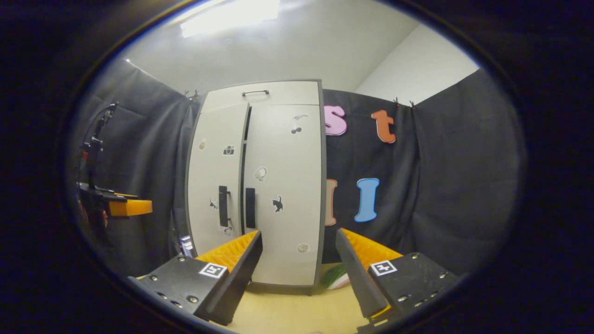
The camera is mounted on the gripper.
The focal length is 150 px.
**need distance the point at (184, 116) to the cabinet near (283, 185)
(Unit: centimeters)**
97.8

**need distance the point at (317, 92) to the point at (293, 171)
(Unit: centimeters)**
38.6

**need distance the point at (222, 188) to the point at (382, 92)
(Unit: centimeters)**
195.0

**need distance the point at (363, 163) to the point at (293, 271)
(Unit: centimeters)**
74.7

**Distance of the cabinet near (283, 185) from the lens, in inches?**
18.2

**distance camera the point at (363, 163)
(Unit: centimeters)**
84.3

